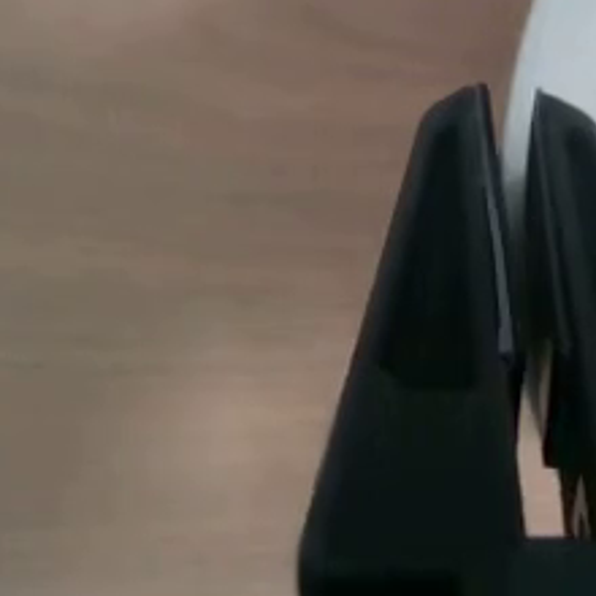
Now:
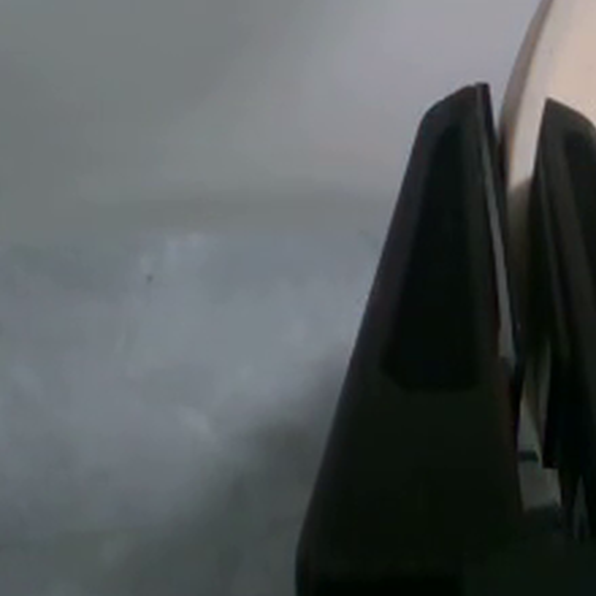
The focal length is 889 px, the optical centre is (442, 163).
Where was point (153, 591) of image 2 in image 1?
out of view
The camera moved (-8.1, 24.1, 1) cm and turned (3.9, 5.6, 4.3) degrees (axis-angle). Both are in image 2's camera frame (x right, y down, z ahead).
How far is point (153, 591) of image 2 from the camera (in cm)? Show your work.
Same point in image 1: out of view, so can't triangulate
Depth ~ 68.6 cm
